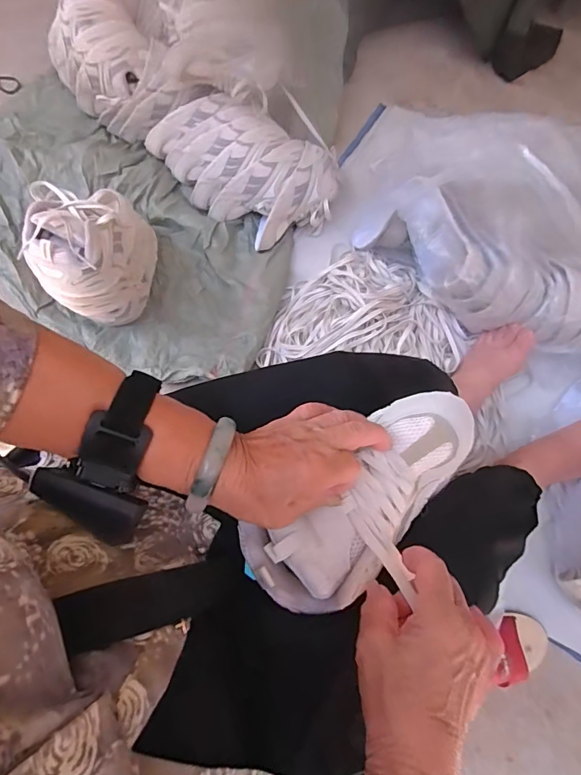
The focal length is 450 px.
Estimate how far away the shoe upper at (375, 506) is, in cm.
36.3
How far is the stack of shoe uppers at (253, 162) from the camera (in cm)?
85.4
